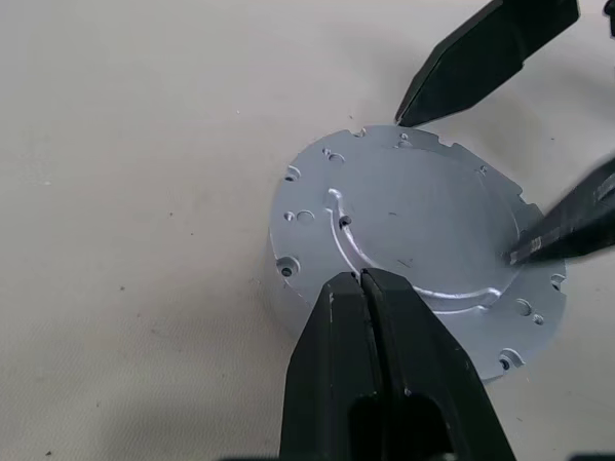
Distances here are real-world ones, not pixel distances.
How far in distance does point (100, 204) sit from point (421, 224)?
0.108 m

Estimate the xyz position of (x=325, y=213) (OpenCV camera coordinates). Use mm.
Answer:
(6, -5, 119)

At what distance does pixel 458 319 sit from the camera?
0.355 ft

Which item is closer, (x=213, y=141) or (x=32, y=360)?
(x=32, y=360)

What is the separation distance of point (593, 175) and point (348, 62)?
6.00 inches

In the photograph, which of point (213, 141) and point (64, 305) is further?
point (213, 141)

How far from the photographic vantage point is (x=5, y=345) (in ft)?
0.358

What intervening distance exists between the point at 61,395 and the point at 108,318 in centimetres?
2.3

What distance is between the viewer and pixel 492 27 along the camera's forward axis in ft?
0.453

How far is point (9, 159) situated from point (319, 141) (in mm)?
110

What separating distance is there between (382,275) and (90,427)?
8.4 centimetres

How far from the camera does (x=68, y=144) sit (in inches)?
6.00

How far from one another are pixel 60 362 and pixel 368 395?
0.309 feet

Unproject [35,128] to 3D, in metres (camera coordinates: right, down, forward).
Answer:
(-0.103, -0.039, 0.154)

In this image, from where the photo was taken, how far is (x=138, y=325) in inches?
4.70

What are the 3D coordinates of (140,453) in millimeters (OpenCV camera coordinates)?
(-43, 57, 101)

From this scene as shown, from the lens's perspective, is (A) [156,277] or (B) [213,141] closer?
(A) [156,277]

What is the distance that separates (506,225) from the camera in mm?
127

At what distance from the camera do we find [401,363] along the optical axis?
2.37 inches

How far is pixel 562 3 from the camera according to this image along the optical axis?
0.447ft

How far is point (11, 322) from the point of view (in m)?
0.113
